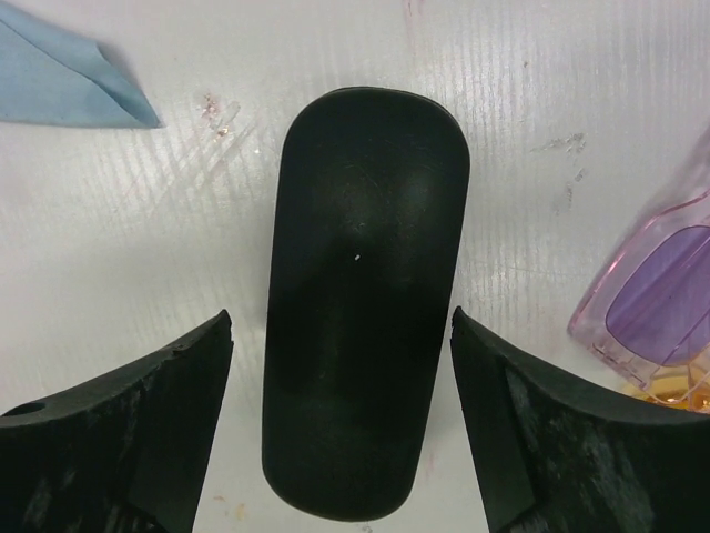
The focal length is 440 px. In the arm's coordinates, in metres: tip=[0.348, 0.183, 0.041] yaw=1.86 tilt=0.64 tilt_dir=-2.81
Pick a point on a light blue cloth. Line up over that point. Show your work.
Light blue cloth: at (58, 80)
Spot straight below the gripper: (340, 326)
Error right in the image ≈ -0.098 m
Error up in the image ≈ 0.084 m
Image right, in the arm's axes = (cos(yaw), sin(yaw)) = (cos(1.86), sin(1.86)) = (-0.285, 0.958)
Image up, in the arm's axes = (-sin(yaw), cos(yaw)) = (-0.958, -0.285)
Move = error right * image right + error up * image up = -0.098 * (-0.285, 0.958) + 0.084 * (-0.958, -0.285) = (-0.053, -0.118) m
Goal = tip + move = (0.348, 0.183) + (-0.053, -0.118) = (0.295, 0.065) m
Length of the move = sqrt((-0.053)^2 + (-0.118)^2) = 0.129 m
Lined up before moving (within 0.02 m)? 0.129 >= 0.02, so no
